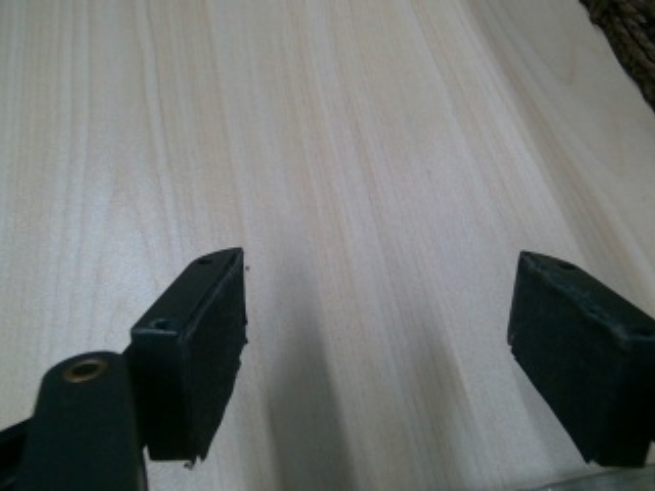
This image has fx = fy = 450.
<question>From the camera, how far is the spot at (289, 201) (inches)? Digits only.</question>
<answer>5.7</answer>
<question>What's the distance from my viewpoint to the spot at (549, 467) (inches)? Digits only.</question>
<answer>4.5</answer>
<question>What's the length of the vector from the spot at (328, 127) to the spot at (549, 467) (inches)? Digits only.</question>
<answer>4.8</answer>
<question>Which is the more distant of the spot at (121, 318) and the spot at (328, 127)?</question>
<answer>spot at (328, 127)</answer>
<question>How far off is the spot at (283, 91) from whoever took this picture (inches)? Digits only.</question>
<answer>6.4</answer>
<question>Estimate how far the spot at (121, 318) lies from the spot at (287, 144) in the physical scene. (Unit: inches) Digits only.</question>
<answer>3.0</answer>
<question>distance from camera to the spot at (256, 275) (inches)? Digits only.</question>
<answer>5.3</answer>
